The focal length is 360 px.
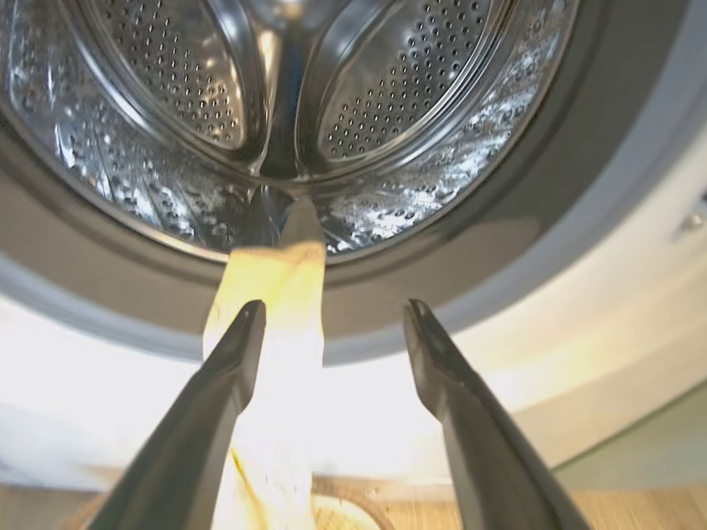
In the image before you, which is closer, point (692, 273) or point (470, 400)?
point (470, 400)

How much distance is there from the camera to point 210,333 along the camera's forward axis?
0.20m

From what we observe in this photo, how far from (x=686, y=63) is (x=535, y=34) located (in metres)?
0.29

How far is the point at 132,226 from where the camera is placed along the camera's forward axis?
0.803 feet

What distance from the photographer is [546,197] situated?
172 mm

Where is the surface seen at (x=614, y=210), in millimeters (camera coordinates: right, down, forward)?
(104, -22, 145)

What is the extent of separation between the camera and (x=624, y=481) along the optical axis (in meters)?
0.39

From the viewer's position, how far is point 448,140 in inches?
17.10

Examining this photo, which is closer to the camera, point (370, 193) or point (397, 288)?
point (397, 288)

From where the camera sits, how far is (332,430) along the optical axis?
0.882ft

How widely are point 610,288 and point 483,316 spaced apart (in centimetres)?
6.3

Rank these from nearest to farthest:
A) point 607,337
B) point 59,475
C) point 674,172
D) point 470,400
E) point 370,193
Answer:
point 470,400, point 674,172, point 607,337, point 59,475, point 370,193

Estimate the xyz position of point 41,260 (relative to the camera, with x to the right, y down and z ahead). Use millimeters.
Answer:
(-161, -2, 173)

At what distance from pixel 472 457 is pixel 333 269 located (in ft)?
0.66

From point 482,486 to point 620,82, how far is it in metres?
0.16

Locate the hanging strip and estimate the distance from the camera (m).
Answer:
[278,280], 0.237 m

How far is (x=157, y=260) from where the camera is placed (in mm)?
238

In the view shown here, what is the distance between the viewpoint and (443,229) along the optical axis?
23.1cm
